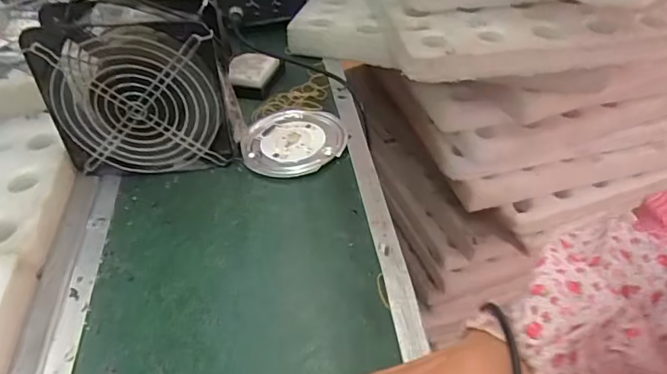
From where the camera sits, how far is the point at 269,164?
503mm

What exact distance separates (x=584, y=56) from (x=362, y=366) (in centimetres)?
41.3

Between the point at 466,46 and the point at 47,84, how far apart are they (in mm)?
393

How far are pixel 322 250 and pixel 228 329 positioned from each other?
0.10 metres

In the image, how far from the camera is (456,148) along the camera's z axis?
68.9 cm

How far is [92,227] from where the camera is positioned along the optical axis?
18.08 inches

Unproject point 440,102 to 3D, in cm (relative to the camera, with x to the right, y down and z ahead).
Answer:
(13.8, -10.9, 67.2)

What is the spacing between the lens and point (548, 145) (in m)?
0.69

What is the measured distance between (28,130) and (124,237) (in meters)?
0.18

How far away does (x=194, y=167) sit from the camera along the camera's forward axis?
1.655ft

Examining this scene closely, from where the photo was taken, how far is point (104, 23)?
0.41m

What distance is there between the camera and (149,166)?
499 millimetres

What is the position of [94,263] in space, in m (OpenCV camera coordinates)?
(-0.196, 0.062, 0.425)

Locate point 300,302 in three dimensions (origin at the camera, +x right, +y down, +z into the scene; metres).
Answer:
(-0.024, 0.086, 0.384)

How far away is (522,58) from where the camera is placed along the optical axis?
541 millimetres

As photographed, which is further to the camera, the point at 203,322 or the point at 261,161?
the point at 261,161

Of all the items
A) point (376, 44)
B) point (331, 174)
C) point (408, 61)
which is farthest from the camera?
point (376, 44)

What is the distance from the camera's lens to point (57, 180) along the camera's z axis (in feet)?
1.51

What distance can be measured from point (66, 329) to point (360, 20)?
1.597ft

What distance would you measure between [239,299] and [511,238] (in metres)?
0.47

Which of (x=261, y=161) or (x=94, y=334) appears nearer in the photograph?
(x=94, y=334)

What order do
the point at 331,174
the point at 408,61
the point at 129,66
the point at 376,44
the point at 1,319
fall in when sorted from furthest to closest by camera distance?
the point at 376,44 > the point at 408,61 > the point at 331,174 > the point at 129,66 > the point at 1,319
